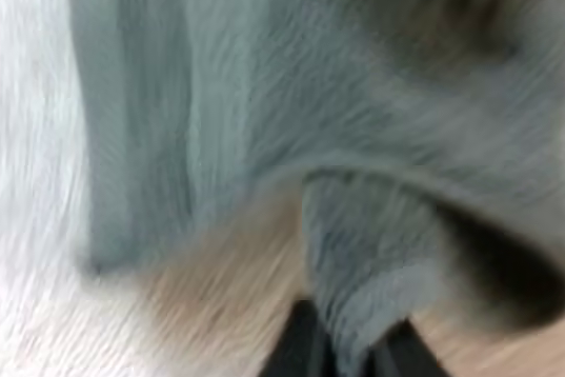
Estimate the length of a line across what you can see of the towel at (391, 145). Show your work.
Actual size ≈ 11.3 cm
Opposite edges: (89, 148), (560, 144)
Size in pixels = √((560 − 89)² + (148 − 144)²) = 471 px
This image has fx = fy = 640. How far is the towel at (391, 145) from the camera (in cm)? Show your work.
Distance = focal length × actual size ÷ size in pixels = 640 × 11.3 ÷ 471 = 15.4 cm
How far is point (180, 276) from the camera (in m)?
0.14
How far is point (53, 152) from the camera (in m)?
0.20
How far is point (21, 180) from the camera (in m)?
0.20
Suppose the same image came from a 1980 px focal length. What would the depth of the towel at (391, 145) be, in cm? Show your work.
Distance = focal length × actual size ÷ size in pixels = 1980 × 11.3 ÷ 471 = 47.5 cm
